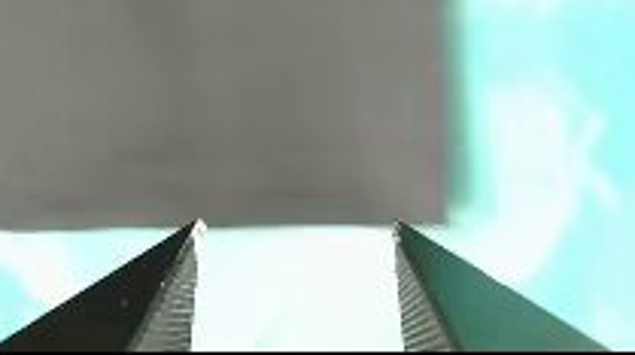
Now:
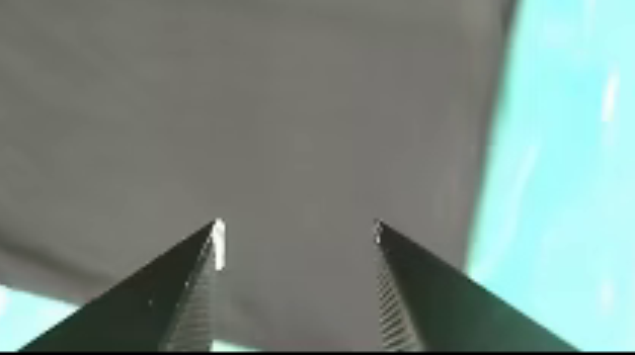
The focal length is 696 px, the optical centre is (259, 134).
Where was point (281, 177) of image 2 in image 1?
[192, 116]
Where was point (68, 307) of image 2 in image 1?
[26, 314]
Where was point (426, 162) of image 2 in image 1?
[343, 54]
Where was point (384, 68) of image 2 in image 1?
out of view
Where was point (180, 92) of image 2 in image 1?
[64, 47]
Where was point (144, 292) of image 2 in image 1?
on the gripper
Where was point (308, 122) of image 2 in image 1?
[202, 44]
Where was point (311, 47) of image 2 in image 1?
out of view
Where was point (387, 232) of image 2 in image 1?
on the gripper
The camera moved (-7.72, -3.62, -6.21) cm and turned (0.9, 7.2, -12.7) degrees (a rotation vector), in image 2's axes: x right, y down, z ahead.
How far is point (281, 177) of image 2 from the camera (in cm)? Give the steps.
Same point in image 1: (192, 116)
Lens distortion: small
Without the rotation = (192, 116) rotated by (-0.9, -7.2, 12.7) degrees = (107, 102)
Parallax in x = 107 - 281 = -174 px
Pixels from centre = 107 - 259 = -152 px
Depth = (focal length * move right - pixels from centre * move ahead) / parallax = (696 * (-7.72) - (-152) * (-6.21)) / (-174) = (-5373.12 - 943.92) / (-174) = -6317.04 / (-174) = 36.3 cm
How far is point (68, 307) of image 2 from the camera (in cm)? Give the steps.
Same point in image 1: (26, 314)
Lens distortion: small
Without the rotation = (26, 314) rotated by (-0.9, -7.2, 12.7) degrees = (-115, 267)
Parallax in x = -115 - 68 = -183 px
Pixels from centre = -115 - 259 = -374 px
Depth = (focal length * move right - pixels from centre * move ahead) / parallax = (696 * (-7.72) - (-374) * (-6.21)) / (-183) = (-5373.12 - 2322.54) / (-183) = -7695.66 / (-183) = 42.1 cm
